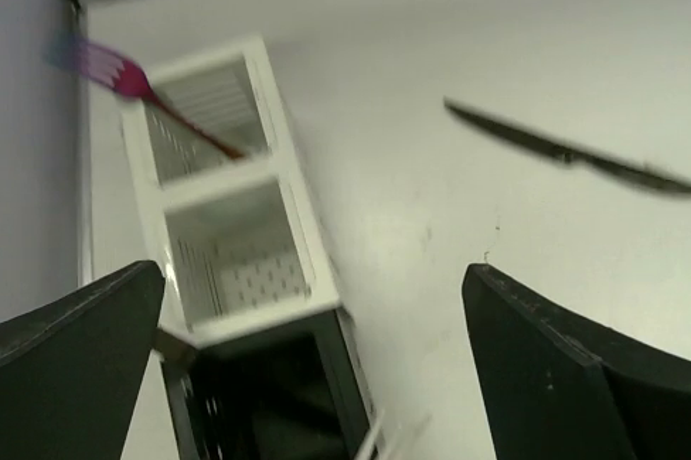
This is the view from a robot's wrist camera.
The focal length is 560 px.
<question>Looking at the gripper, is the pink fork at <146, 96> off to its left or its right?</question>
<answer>Left.</answer>
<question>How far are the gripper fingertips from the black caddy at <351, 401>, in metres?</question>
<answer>Roughly 0.177 metres.</answer>
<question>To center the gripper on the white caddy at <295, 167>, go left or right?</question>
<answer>Left.</answer>
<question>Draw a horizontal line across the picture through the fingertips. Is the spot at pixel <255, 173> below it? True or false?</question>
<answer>False.</answer>
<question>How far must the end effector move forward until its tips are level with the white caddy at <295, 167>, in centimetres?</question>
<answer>Roughly 15.6 centimetres.</answer>
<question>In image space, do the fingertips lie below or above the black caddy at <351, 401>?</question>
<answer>Above.</answer>
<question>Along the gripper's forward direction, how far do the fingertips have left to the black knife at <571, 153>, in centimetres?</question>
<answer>Roughly 24.9 centimetres.</answer>
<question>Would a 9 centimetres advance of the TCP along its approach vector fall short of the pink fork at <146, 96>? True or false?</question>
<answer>True.</answer>
